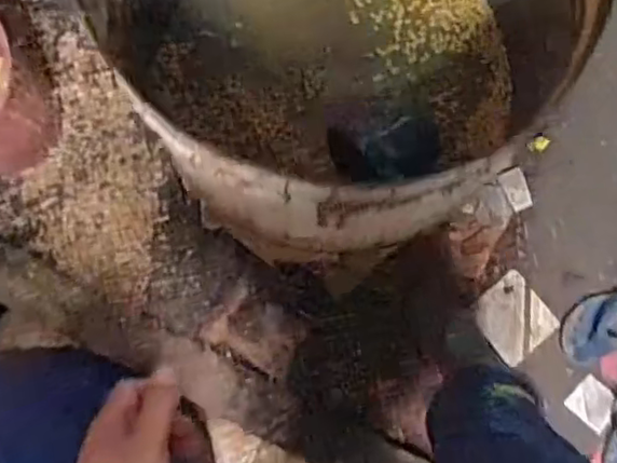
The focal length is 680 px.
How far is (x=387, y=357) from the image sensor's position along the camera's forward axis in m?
1.24

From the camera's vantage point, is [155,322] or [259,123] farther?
[155,322]

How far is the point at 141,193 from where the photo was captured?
4.137 feet

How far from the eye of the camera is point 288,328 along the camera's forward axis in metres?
1.20

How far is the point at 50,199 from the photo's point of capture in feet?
4.17

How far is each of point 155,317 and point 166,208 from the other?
0.623 ft

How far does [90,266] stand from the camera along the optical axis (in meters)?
1.25

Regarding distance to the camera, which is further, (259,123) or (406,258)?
(406,258)

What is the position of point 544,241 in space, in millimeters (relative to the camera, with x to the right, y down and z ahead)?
(464, 20, 1290)

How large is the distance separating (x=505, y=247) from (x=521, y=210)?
8.3cm

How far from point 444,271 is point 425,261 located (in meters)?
0.04

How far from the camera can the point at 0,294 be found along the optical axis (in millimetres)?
1275

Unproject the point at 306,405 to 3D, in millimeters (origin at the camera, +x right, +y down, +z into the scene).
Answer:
(2, 295, 1195)

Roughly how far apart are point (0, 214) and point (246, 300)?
18.09 inches

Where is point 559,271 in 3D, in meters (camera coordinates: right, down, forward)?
(0.489, 0.079, 1.275)

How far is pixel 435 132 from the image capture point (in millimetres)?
1065

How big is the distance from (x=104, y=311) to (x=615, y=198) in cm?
98.8

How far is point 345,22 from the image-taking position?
110.9 cm

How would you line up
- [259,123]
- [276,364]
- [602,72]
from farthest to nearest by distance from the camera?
1. [602,72]
2. [276,364]
3. [259,123]

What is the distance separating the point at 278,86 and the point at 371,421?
0.60 meters

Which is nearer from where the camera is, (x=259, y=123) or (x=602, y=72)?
(x=259, y=123)

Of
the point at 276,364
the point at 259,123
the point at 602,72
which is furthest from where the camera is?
the point at 602,72

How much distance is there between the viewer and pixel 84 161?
1.27 metres
